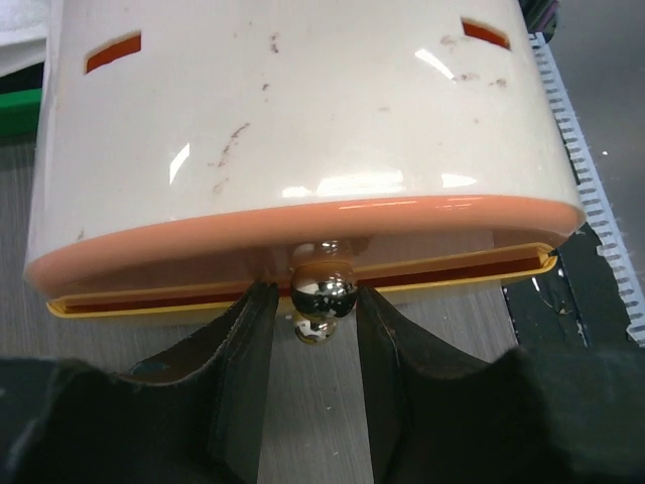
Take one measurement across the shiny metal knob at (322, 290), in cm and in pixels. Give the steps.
Real span ≈ 2.3 cm
Edge pixels: (290, 295), (357, 286)
Apparent span = √((357 - 290)² + (295 - 286)²) = 68 px
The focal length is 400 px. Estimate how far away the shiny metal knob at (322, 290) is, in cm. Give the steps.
Depth = focal length · real span / apparent span = 400 · 2.3 / 68 = 13.5 cm
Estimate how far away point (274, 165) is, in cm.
10.6
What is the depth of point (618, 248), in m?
0.370
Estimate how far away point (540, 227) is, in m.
0.135
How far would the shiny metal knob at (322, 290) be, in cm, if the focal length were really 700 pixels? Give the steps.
Depth = focal length · real span / apparent span = 700 · 2.3 / 68 = 23.7 cm
